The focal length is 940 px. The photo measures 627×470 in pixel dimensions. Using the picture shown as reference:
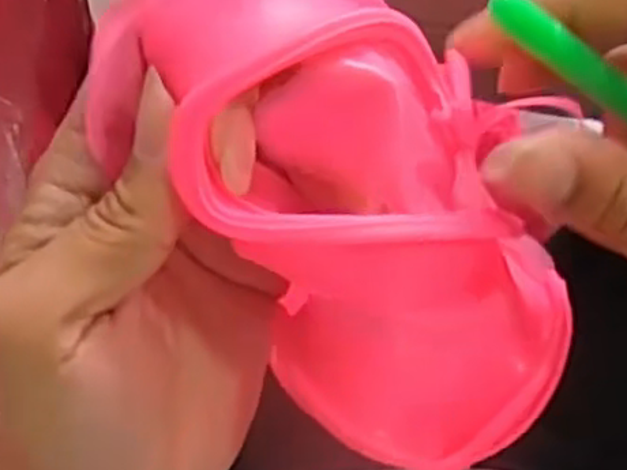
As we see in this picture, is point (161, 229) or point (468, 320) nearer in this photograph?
point (161, 229)

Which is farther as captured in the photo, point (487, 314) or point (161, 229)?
point (487, 314)

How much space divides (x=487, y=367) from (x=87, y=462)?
0.094 metres

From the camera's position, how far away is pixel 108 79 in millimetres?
200

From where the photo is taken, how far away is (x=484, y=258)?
22.7 cm

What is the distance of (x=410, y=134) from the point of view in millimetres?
194

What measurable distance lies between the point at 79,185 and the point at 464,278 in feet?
0.295

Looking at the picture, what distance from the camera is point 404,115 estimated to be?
0.627 feet

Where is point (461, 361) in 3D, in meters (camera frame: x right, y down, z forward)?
(0.035, 0.030, 0.222)

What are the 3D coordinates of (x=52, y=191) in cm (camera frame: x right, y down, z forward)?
(-5.7, -1.0, 20.8)

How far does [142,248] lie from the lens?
0.194m

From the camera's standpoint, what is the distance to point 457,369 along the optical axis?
22.2cm

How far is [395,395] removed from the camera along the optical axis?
0.700 ft

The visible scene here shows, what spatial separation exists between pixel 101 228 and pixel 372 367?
0.066 m

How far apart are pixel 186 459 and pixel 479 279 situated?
0.083 metres

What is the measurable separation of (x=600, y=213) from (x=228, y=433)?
11.0 cm

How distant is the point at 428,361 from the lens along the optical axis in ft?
0.706

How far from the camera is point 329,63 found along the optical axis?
193mm

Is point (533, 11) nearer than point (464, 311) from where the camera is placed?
Yes

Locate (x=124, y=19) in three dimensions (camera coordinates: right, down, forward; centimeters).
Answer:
(-3.9, -4.5, 19.6)

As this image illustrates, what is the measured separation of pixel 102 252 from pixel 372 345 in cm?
6.1
